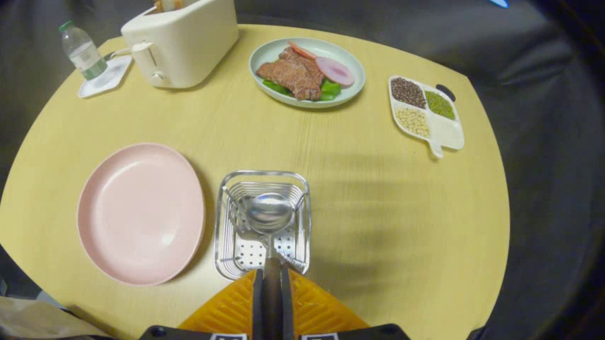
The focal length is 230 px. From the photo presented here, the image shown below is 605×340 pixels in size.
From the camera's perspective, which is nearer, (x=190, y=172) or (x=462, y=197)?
(x=190, y=172)

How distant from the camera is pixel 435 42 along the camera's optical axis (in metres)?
0.435

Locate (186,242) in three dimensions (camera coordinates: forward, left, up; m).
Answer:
(0.240, 0.137, -0.099)

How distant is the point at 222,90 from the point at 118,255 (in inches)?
13.20

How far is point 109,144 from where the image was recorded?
28.6 centimetres

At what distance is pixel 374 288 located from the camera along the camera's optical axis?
10.09 inches

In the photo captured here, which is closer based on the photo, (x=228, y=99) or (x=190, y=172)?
(x=190, y=172)

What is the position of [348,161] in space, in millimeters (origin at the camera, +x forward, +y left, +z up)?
(325, -66, 14)

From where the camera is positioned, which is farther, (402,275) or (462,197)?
(462,197)

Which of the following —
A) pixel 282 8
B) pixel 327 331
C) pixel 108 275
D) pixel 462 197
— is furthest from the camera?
pixel 282 8

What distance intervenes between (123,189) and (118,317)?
228mm

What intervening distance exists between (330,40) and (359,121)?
0.275 m

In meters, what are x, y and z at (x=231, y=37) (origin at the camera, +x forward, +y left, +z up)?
(0.381, 0.134, 0.315)

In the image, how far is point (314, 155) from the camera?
32.2cm

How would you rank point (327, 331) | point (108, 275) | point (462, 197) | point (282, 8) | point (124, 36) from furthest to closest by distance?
point (282, 8), point (462, 197), point (124, 36), point (108, 275), point (327, 331)

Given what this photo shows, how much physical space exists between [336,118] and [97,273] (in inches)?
18.31

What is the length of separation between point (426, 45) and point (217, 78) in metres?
0.530

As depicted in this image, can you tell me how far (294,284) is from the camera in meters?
0.115

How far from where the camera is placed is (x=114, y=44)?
0.407m

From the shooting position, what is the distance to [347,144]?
13.24 inches

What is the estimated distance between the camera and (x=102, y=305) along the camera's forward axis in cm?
18.2

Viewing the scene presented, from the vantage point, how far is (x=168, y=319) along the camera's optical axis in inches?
7.93

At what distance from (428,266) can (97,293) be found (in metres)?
0.502
